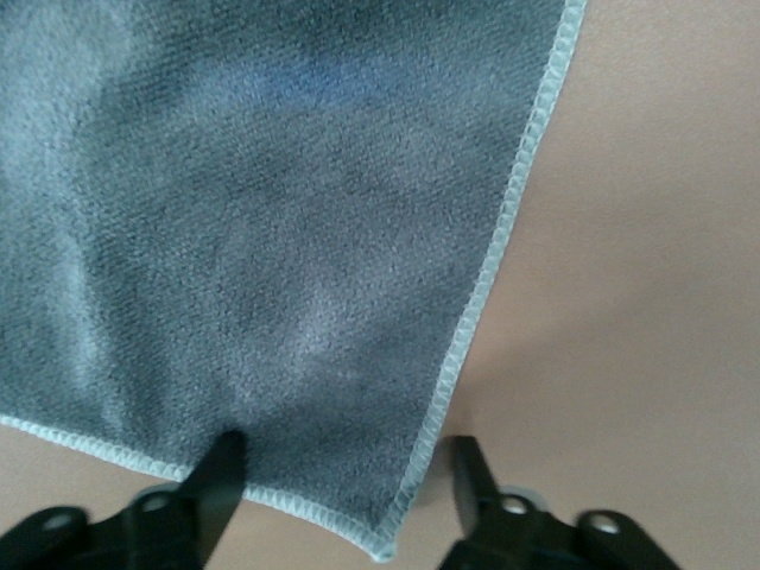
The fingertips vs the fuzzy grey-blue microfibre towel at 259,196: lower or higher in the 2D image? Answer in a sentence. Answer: In the 2D image, the fingertips appear lower than the fuzzy grey-blue microfibre towel at 259,196.
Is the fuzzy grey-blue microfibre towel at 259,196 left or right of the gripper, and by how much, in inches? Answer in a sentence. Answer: For the fingers to line up with the fuzzy grey-blue microfibre towel at 259,196, the hand should shift 1.0 inches to the left.
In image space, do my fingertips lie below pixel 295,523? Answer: No.
